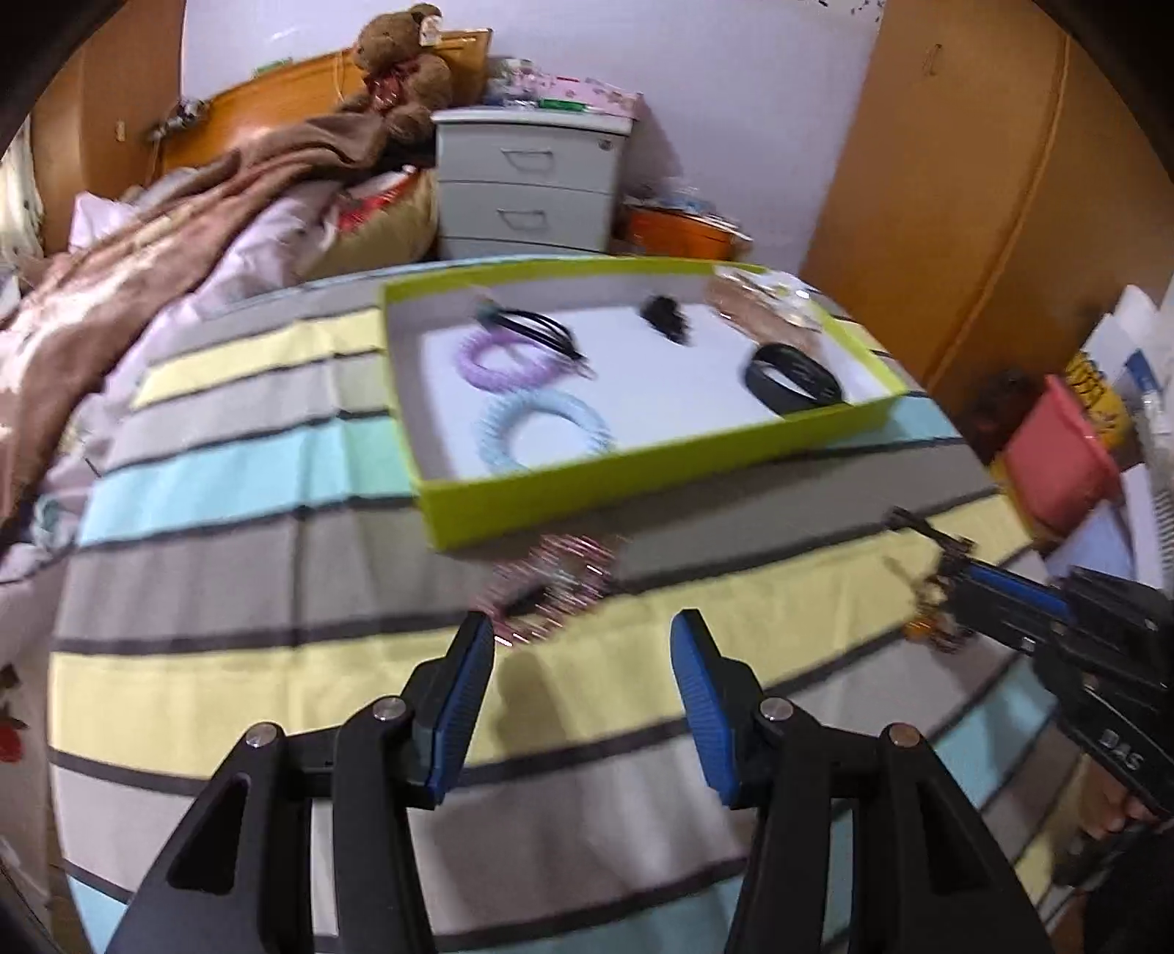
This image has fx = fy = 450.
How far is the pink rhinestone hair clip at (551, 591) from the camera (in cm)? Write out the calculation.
Actual span ≈ 2.6 cm
Edge pixels: (527, 555), (568, 616)
Apparent span = √((568 - 527)² + (616 - 555)²) = 73 px
Distance = focal length · actual span / apparent span = 450 · 2.6 / 73 = 16.0 cm
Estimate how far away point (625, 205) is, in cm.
101.6
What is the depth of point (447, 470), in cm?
17.2
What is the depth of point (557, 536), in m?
0.165
